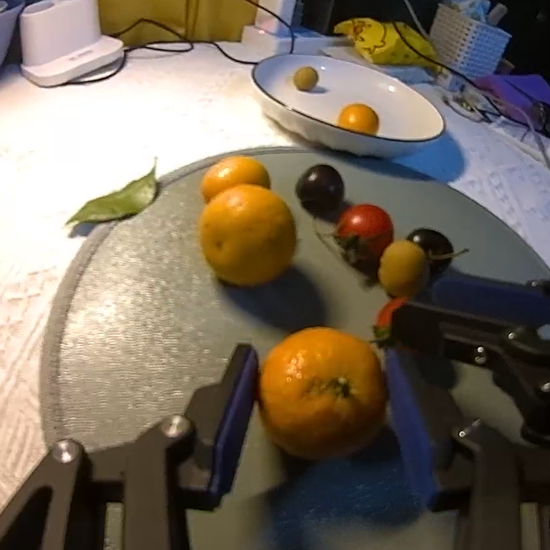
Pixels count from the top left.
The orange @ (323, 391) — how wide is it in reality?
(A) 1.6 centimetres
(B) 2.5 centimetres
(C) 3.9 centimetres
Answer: (C)
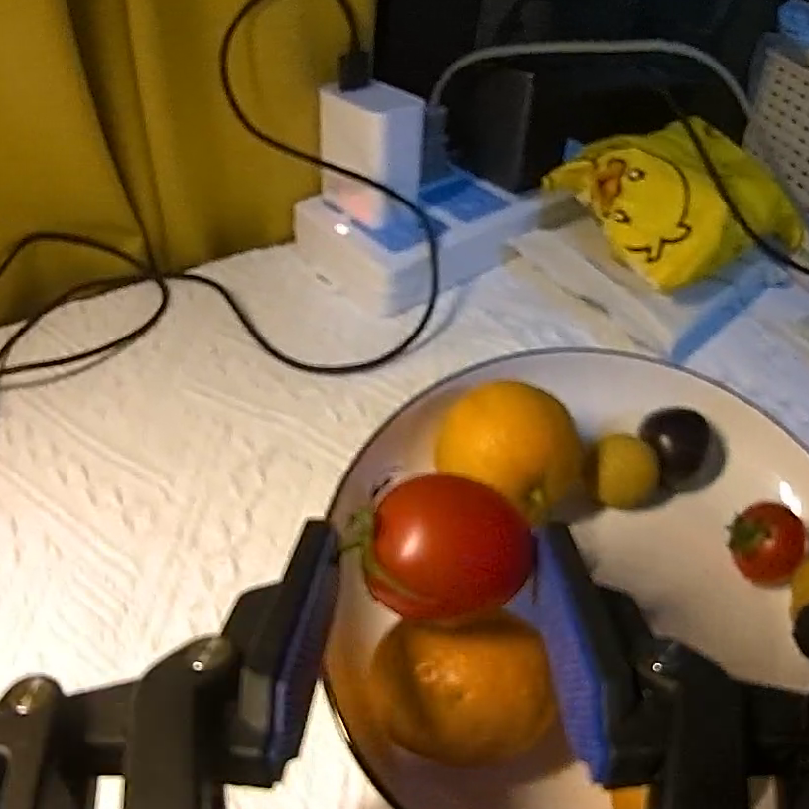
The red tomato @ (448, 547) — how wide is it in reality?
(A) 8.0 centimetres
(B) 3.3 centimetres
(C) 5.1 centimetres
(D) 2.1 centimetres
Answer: (B)
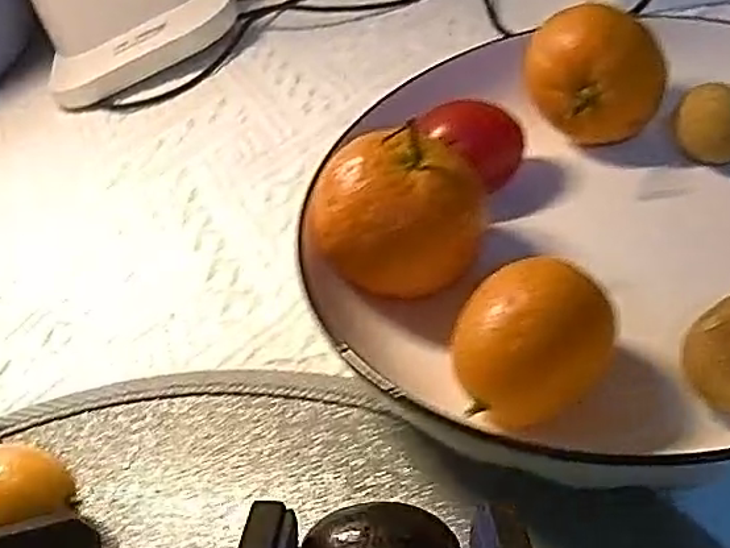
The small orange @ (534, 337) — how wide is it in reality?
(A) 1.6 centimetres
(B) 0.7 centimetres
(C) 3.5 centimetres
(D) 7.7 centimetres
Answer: (C)
